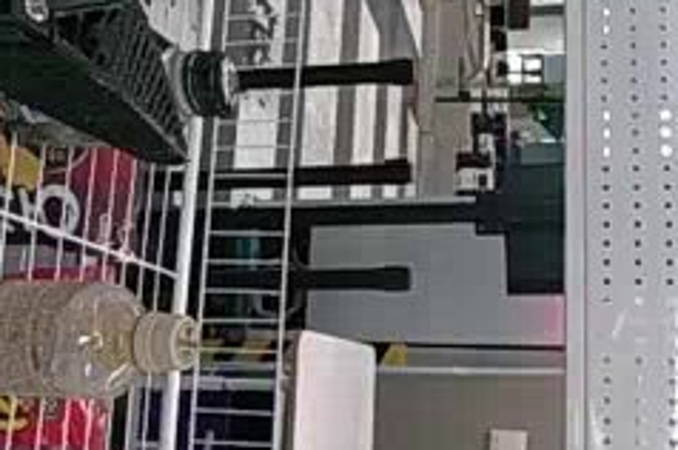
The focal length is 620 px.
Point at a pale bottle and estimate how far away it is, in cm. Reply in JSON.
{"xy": [35, 337], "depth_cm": 28.8}
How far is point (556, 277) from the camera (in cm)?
153.6
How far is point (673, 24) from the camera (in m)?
0.53
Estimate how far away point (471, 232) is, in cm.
225.5
